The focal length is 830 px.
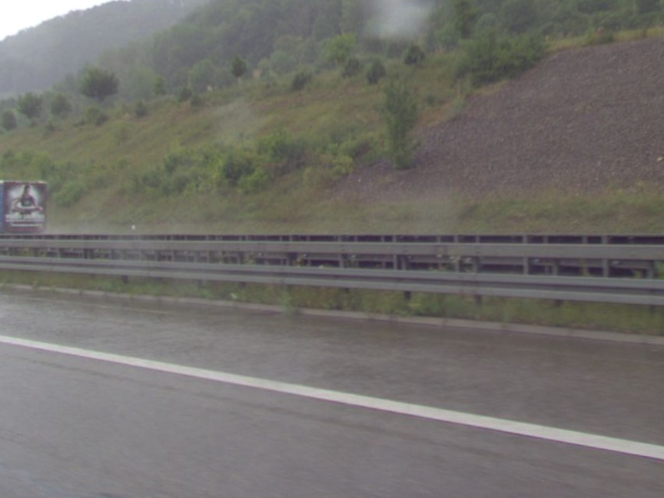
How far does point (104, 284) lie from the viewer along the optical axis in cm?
1885

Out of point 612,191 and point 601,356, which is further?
point 612,191

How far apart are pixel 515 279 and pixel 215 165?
49414 millimetres

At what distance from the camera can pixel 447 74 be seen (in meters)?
62.2

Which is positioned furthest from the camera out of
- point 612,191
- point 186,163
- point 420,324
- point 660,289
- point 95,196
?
point 95,196

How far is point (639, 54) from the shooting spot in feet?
170

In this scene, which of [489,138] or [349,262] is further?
[489,138]

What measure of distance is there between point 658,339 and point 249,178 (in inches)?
1866

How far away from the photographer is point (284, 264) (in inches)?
683

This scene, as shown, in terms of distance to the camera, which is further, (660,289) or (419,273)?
(419,273)

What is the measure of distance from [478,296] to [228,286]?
5.68 meters

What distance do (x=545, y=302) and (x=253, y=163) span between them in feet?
149

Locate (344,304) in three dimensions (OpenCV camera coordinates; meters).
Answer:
(0.21, 0.88, 13.82)

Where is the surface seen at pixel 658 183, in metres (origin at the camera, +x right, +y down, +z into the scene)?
(14.15, -2.77, 35.63)

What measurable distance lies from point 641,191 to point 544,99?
16.7 meters

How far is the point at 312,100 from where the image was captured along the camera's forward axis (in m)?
72.7

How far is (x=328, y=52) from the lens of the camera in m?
79.2

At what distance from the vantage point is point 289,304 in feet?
47.1

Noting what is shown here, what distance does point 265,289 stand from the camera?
51.2 feet

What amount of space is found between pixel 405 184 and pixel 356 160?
6979 millimetres

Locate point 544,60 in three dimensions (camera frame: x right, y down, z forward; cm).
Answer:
(1508, -1300, 5824)

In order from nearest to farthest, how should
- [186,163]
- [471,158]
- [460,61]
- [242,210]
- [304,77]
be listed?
[471,158]
[242,210]
[460,61]
[186,163]
[304,77]

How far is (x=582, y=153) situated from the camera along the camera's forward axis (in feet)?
137
